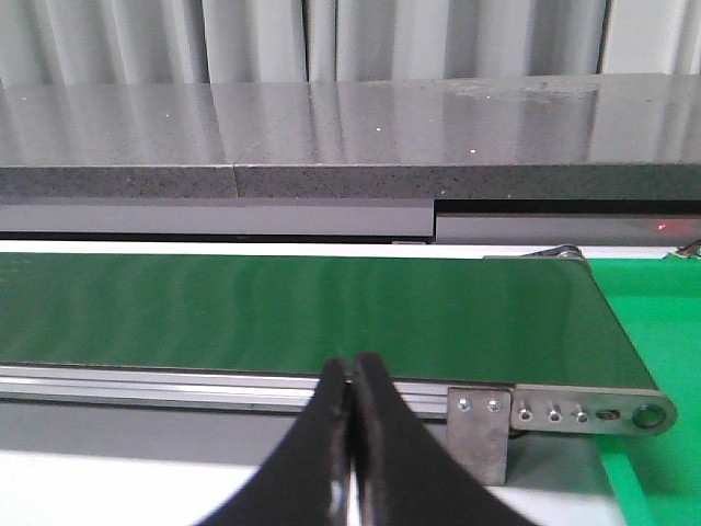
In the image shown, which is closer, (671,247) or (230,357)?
(230,357)

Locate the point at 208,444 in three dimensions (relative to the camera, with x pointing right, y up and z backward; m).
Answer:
(-0.095, -0.125, -0.350)

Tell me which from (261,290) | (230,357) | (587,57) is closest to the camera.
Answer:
(230,357)

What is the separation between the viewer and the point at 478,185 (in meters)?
0.569

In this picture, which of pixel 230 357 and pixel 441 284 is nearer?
pixel 230 357

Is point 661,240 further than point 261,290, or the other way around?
point 661,240

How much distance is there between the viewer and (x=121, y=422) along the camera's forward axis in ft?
1.221

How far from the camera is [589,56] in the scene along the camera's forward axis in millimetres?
1074

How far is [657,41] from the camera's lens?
40.70 inches

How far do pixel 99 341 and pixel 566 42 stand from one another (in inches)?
41.88

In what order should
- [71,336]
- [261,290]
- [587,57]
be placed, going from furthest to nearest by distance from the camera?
[587,57]
[261,290]
[71,336]

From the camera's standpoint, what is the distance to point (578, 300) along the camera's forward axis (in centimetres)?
36.0

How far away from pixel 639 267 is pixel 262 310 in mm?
335

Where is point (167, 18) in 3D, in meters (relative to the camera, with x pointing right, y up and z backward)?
(-0.400, 0.498, -1.154)

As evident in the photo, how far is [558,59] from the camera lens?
1112 millimetres

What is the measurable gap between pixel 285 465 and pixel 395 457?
0.61 inches

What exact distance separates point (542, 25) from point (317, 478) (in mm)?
1195

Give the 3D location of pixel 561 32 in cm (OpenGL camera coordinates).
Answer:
(41.6, 44.1, -108.8)

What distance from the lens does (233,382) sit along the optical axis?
12.26 inches

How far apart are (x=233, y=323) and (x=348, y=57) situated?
0.938 metres

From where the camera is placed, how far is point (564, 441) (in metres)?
0.339

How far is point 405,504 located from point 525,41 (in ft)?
3.844

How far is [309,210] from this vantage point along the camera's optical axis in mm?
620
